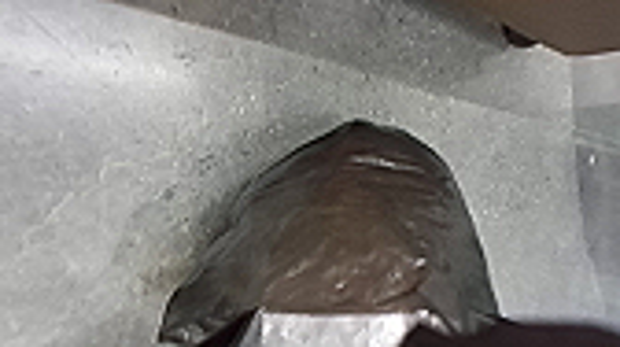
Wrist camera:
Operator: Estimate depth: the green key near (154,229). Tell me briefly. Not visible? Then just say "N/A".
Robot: N/A
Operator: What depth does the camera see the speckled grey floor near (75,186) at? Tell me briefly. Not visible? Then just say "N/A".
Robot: Around 13.2 in.
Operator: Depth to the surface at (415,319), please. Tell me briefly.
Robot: 7.3 in from the camera.
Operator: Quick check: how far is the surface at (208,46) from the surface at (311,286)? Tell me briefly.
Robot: roughly 12.8 in
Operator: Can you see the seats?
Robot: no
